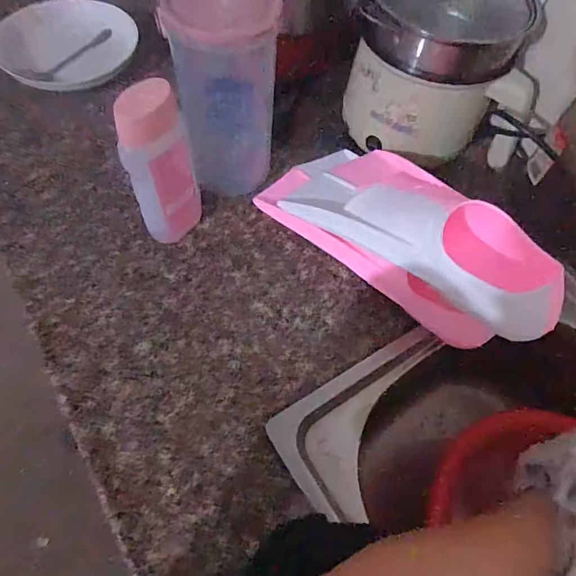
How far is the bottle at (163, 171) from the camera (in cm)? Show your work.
Endpoints: (134, 83), (182, 239)
True size ≈ 14.9 cm
Size in pixels = sqrt((182 - 134)^2 + (239 - 83)^2) = 163 px
Focal length ≈ 420 px
Distance = focal length * true size / size in pixels = 420 * 14.9 / 163 = 38.4 cm
